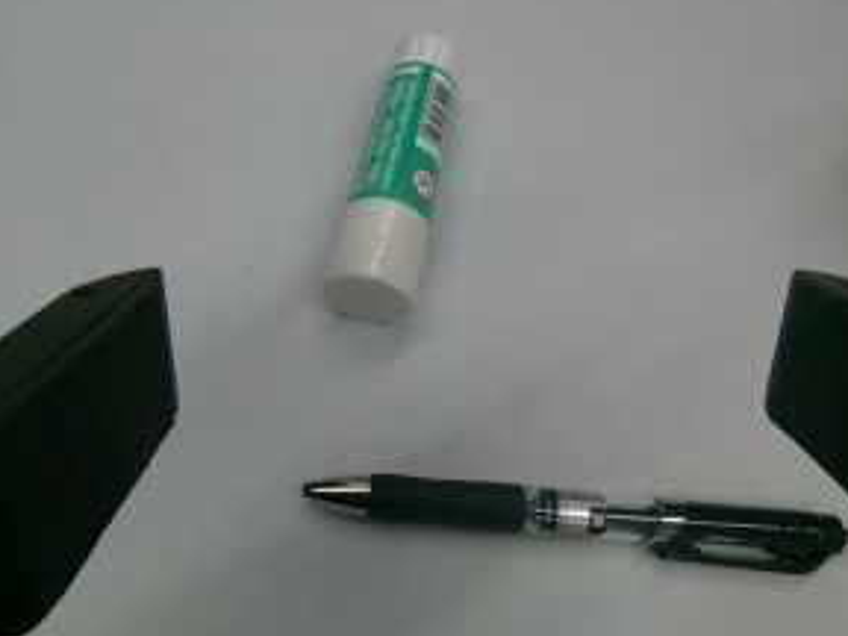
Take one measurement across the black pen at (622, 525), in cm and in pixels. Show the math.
Actual size ≈ 13.9 cm
Opposite edges: (306, 495), (843, 547)
Size in the image = √((843 - 306)² + (547 - 495)²) = 540 px
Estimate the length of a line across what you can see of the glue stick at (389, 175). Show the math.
Actual size ≈ 2.1 cm
Opposite edges: (361, 168), (433, 186)
Size in the image = √((433 - 361)² + (186 - 168)²) = 74 px
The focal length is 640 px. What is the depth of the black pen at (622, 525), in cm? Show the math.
Distance = focal length · actual size / size in the image = 640 · 13.9 / 540 = 16.5 cm
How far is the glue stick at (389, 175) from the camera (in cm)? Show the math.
Distance = focal length · actual size / size in the image = 640 · 2.1 / 74 = 18.2 cm
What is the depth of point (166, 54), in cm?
22.1
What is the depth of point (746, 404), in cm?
19.0
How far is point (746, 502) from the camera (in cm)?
17.5
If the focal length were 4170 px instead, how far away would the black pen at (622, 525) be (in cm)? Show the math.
Distance = focal length · actual size / size in the image = 4170 · 13.9 / 540 = 107.3 cm
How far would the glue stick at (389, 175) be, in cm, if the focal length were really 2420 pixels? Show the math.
Distance = focal length · actual size / size in the image = 2420 · 2.1 / 74 = 68.7 cm
